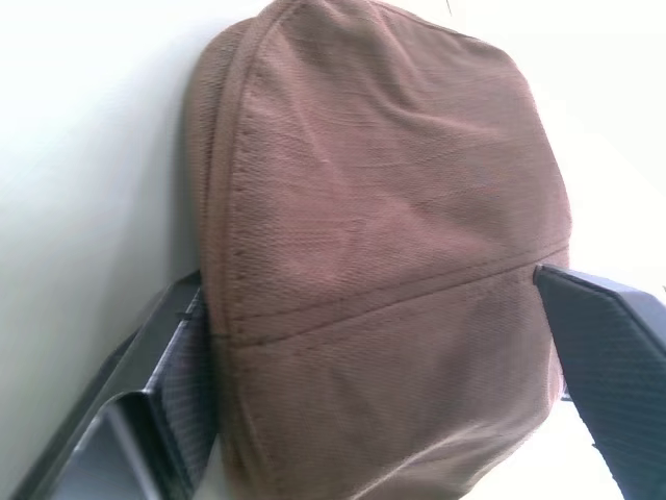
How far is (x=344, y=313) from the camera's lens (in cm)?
8.2

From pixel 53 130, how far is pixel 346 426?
0.08 meters

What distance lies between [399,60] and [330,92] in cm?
3.5

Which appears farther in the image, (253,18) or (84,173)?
(253,18)

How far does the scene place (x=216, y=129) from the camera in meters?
0.08

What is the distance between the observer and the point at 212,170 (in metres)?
0.08

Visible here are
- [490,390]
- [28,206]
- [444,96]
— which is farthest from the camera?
[444,96]

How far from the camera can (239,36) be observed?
0.09 meters

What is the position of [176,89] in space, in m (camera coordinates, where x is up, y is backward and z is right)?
(0.036, -0.091, -0.034)

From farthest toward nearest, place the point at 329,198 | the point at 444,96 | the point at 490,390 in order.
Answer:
1. the point at 444,96
2. the point at 490,390
3. the point at 329,198

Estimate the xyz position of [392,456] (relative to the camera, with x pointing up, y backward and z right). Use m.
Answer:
(-0.044, -0.087, 0.014)

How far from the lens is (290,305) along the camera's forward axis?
75 mm

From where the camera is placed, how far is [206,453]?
0.235 ft

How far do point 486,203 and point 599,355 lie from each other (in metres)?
0.06

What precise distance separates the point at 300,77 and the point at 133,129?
0.04 metres

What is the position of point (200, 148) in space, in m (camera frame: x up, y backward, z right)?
(0.019, -0.078, -0.024)

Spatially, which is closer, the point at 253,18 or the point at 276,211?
the point at 276,211

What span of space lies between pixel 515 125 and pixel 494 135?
0.02 meters

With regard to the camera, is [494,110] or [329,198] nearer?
[329,198]

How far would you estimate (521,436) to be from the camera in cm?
12.9

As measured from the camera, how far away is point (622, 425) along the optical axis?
7.0 cm

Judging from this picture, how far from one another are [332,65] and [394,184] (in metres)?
0.04

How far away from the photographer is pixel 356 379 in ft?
0.27
